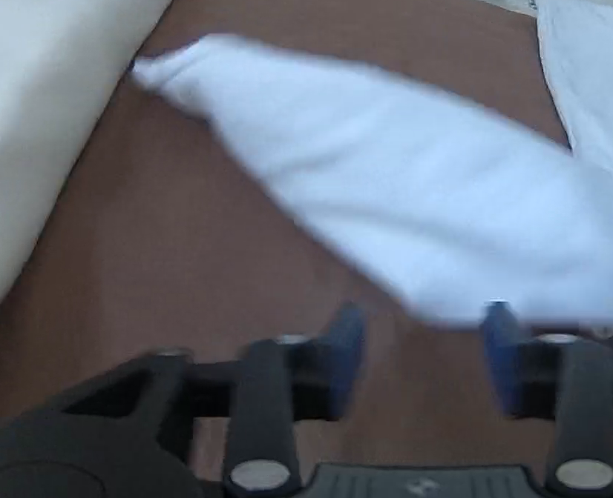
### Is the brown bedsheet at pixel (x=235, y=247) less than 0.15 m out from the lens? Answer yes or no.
No.

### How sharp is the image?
The image is rather blurry, with soft edges on both the cloth and the gripper.

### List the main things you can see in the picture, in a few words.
Black gripper, white cloths, brown surface, cream-coloured item

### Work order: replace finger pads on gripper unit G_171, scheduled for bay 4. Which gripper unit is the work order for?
Unit G_171

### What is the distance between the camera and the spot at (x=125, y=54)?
0.269 m.

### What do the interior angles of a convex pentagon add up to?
The interior angles of a convex pentagon add up to 540 degrees.

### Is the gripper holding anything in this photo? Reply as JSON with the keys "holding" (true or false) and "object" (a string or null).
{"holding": false, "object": null}

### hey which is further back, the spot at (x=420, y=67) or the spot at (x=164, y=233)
The spot at (x=420, y=67).

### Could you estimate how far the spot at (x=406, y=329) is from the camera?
0.208 m.

